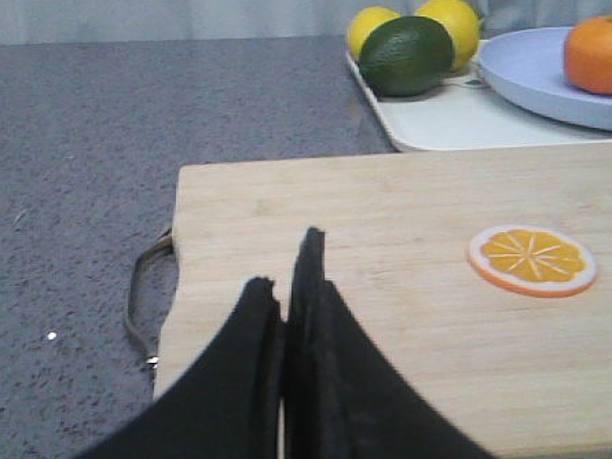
* **the spot at pixel (264, 304) camera distance:** 112 millimetres
* **true distance the spot at pixel (282, 422) to the spot at pixel (264, 304):** 18 millimetres
* **proximity winner the spot at pixel (578, 131) vs the spot at pixel (46, 379):** the spot at pixel (46, 379)
* **the spot at pixel (578, 131) → the spot at pixel (476, 415) length:** 325 millimetres
